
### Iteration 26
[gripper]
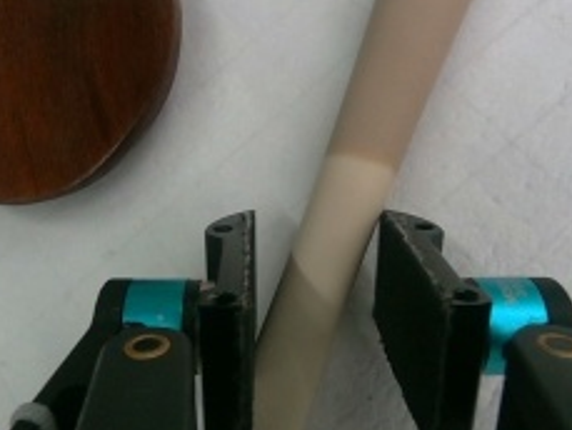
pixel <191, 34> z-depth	14 centimeters
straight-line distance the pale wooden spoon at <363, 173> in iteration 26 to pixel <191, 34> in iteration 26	7 centimeters

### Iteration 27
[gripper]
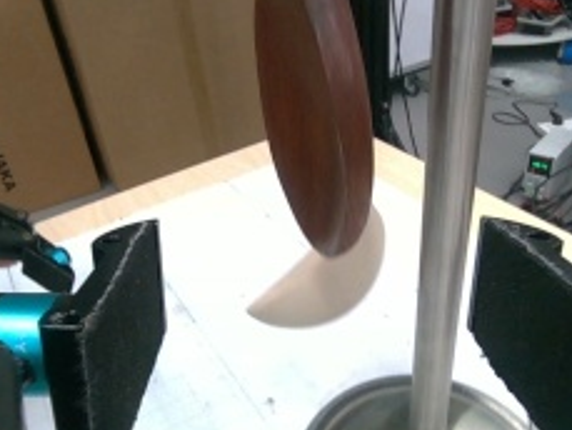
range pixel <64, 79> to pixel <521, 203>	152 centimeters
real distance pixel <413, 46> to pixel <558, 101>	65 centimeters
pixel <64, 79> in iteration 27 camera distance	179 centimeters
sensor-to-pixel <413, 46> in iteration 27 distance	250 centimeters
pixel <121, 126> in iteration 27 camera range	186 centimeters
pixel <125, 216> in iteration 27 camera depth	62 centimeters
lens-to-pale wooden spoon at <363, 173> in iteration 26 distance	9 centimeters
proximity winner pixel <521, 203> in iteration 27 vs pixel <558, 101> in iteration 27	Pixel <521, 203> in iteration 27
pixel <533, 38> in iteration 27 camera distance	263 centimeters
